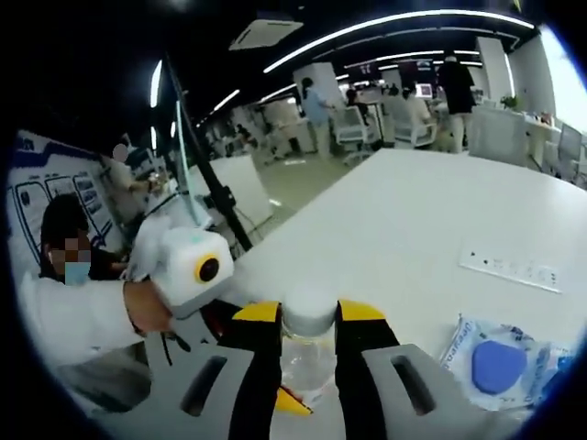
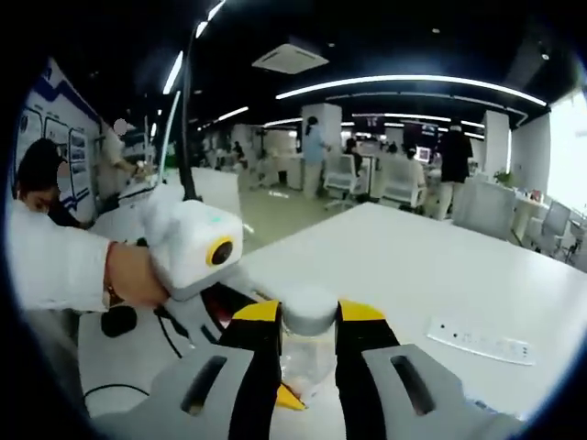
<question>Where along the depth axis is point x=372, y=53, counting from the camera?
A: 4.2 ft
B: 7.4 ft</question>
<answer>B</answer>
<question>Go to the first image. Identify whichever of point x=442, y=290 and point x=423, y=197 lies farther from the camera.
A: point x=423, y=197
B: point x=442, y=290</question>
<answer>A</answer>
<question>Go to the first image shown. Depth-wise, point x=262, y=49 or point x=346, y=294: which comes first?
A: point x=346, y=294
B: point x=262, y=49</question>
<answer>A</answer>
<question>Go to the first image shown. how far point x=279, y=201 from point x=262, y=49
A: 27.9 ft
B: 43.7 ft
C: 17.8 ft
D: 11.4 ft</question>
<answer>D</answer>
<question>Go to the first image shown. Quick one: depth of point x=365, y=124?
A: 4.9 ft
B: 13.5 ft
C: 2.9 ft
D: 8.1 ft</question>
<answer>D</answer>
